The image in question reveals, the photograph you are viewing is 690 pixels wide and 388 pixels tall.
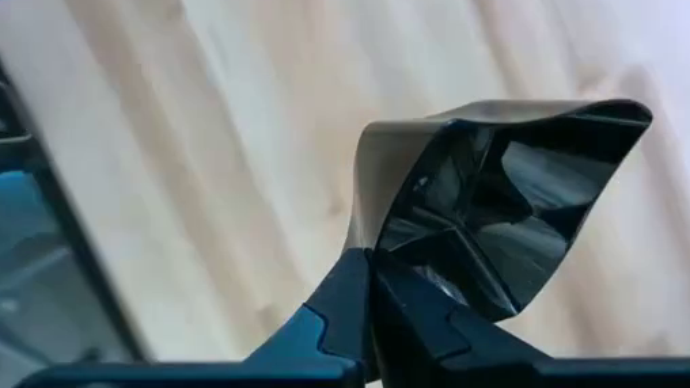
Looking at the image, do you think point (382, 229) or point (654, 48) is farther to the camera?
point (654, 48)

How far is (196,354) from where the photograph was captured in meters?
0.339

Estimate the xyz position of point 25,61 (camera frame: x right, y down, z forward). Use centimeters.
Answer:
(-23.3, -9.6, 31.3)

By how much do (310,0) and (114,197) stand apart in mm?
201

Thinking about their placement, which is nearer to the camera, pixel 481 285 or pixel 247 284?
pixel 481 285

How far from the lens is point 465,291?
13.1cm

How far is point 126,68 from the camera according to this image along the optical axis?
310mm

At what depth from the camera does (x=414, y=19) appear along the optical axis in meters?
0.292

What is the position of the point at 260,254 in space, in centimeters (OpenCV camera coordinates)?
(-6.3, 4.4, 32.4)

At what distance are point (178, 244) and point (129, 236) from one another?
1.52 inches

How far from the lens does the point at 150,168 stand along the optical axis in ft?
1.048

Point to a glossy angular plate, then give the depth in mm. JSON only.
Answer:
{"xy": [499, 187], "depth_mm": 126}

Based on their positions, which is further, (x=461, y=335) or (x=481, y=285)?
(x=481, y=285)

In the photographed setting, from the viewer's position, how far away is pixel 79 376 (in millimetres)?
33

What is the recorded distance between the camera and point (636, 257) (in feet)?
1.004

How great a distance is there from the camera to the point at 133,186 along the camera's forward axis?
32.2 centimetres

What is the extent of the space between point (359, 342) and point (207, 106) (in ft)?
0.915

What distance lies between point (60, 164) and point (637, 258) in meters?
0.420
